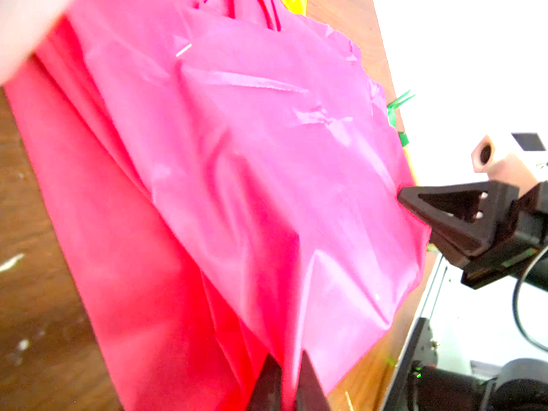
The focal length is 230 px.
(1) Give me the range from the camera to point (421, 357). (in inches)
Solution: 10.3
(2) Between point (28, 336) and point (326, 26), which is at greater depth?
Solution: point (326, 26)
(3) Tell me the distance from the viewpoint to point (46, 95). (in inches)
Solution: 3.6
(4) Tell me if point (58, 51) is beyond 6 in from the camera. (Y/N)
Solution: N
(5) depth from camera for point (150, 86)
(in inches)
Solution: 4.0
